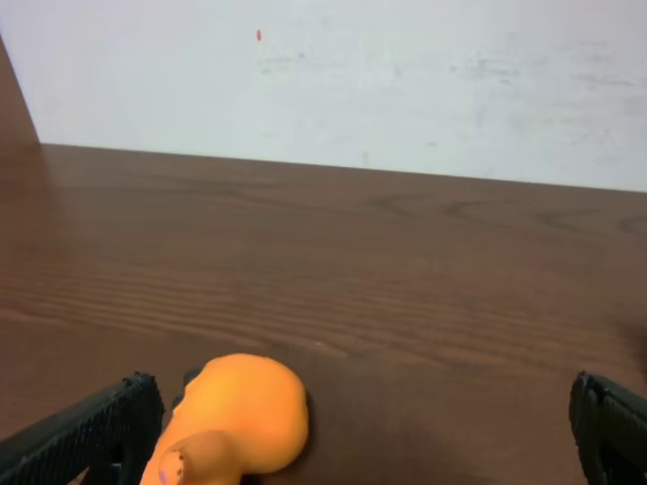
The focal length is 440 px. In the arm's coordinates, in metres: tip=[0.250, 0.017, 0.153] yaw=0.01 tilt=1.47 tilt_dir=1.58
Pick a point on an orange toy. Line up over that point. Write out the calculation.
Orange toy: at (240, 418)
Going straight down, the gripper lands: below the image
Gap right in the image: about -0.052 m
Gap up in the image: about 0.072 m
Image right, in the arm's axes = (cos(yaw), sin(yaw)) = (cos(0.01), sin(0.01)) = (1.000, 0.010)
Image up, in the arm's axes = (-sin(yaw), cos(yaw)) = (-0.010, 1.000)
Move = gap right * image right + gap up * image up = -0.052 * (1.000, 0.010) + 0.072 * (-0.010, 1.000) = (-0.053, 0.071) m
Target = tip + move = (0.250, 0.017) + (-0.053, 0.071) = (0.197, 0.088) m
Distance to move = sqrt((-0.053)^2 + 0.071^2) = 0.089 m
Lined up to begin with (within 0.02 m)? 0.089 >= 0.02, so no
